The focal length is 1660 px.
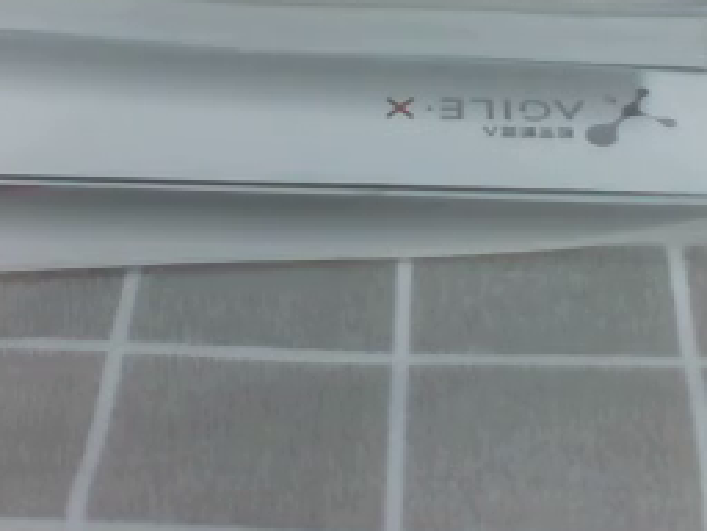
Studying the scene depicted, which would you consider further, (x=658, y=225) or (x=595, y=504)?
(x=658, y=225)

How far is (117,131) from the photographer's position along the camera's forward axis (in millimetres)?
284

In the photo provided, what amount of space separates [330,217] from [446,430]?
51 millimetres

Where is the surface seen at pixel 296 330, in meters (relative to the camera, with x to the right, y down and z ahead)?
(-0.010, 0.011, 0.286)

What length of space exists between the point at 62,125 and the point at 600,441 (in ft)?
0.342

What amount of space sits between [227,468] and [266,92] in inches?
2.59

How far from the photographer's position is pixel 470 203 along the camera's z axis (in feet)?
0.990

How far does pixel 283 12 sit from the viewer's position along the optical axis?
266 millimetres

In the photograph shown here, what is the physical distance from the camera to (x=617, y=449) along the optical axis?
0.876 ft

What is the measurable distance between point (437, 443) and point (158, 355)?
0.165 feet

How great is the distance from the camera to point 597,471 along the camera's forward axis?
26.5 cm

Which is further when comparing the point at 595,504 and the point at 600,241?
the point at 600,241

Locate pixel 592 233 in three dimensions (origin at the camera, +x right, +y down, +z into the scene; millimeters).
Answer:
(42, -6, 297)

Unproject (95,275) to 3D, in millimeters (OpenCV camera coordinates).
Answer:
(-46, 2, 297)

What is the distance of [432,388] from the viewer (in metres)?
0.276

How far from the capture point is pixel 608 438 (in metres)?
0.269

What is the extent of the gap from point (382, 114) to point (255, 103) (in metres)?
0.022

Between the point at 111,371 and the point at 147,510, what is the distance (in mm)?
29

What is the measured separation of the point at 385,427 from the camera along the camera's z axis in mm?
271

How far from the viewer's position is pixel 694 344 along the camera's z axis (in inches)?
11.07
